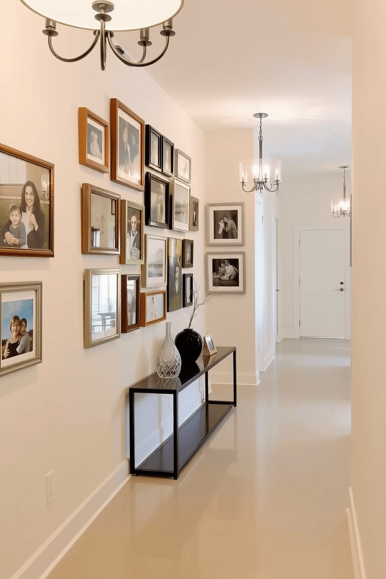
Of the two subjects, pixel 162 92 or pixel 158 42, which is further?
pixel 162 92

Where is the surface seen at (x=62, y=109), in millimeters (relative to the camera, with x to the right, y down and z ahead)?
(-638, -880, 2794)

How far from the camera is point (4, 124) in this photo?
2.26 metres

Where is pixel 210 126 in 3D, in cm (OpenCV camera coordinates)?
(18, -167, 586)

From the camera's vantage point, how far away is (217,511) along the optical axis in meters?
3.18

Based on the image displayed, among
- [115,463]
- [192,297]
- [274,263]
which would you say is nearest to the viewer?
[115,463]

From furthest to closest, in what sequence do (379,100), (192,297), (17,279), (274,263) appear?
(274,263)
(192,297)
(17,279)
(379,100)

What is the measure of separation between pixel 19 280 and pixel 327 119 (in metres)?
4.11

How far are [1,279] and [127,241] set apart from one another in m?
1.44

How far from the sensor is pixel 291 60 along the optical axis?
3.95m

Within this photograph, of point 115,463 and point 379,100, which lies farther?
point 115,463

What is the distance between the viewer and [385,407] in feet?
5.26

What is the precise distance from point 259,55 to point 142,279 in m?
1.72

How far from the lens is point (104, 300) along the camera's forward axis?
3260 millimetres

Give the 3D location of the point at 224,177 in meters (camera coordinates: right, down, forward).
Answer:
(0.34, -1.21, 6.19)

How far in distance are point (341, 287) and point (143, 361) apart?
663 centimetres

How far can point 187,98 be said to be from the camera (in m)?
4.79

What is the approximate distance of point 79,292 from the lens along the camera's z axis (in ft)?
9.78

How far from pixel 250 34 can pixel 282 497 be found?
9.16 feet

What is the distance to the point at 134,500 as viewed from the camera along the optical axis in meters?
3.33

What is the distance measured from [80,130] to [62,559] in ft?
6.89

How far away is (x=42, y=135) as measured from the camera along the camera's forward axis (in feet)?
8.48

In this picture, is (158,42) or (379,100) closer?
(379,100)
